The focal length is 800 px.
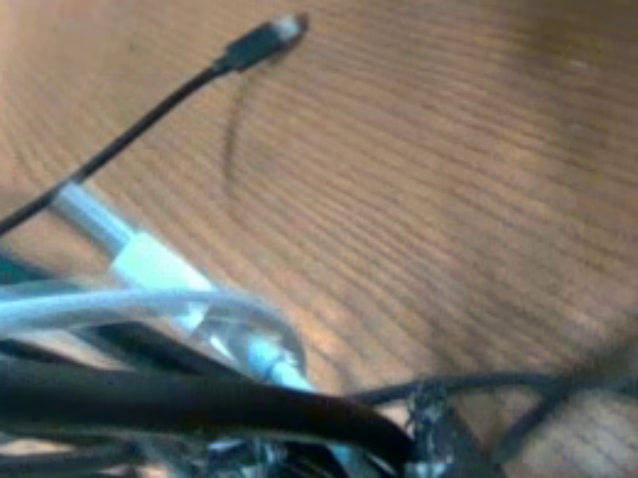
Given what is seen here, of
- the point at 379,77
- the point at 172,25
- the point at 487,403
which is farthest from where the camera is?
the point at 172,25

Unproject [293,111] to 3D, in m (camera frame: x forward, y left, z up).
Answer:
(0.272, 0.009, 0.044)

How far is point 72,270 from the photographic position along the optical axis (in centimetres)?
34.5

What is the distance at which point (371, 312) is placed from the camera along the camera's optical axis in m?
0.222

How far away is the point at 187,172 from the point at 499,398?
16.1 centimetres

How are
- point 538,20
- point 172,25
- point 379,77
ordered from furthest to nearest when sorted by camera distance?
point 172,25
point 379,77
point 538,20

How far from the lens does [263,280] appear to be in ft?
0.843

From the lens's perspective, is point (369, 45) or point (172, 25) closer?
point (369, 45)

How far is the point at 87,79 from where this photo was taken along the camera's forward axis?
39.0cm

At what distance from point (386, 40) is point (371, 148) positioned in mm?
37

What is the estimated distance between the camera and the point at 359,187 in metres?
0.239

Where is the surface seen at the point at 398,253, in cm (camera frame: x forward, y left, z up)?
(22.2, -2.2, -0.4)

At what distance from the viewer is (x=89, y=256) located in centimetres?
33.8

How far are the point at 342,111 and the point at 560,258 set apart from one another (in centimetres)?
9.5

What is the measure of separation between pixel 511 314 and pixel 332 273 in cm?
6.2

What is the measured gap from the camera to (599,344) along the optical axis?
175 mm

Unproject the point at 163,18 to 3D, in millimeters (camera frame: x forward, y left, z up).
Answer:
(355, 70, 100)

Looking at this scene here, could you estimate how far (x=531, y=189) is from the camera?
197 mm

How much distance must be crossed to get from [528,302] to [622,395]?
3.1cm

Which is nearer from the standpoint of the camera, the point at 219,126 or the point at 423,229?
the point at 423,229

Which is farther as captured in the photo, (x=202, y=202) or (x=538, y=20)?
(x=202, y=202)

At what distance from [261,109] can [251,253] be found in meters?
0.055

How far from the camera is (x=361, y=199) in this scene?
0.237 m
